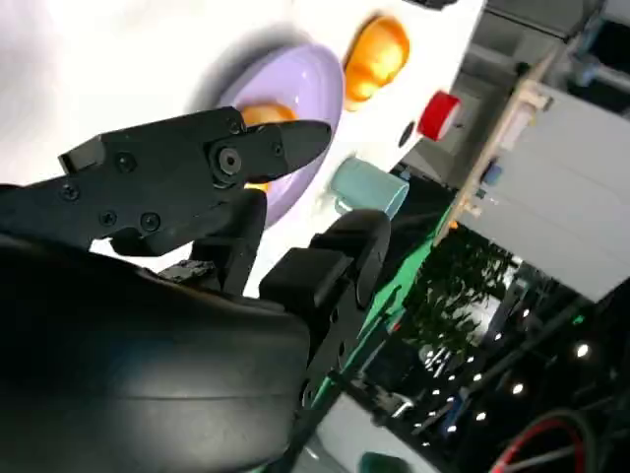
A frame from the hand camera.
Seen from the camera, pixel (288, 41) lies at a depth of 0.32 m.
The camera's distance to pixel (628, 295) comes out to 4.00 m.
Of pixel (434, 62) and pixel (480, 180), the camera is closer to pixel (434, 62).
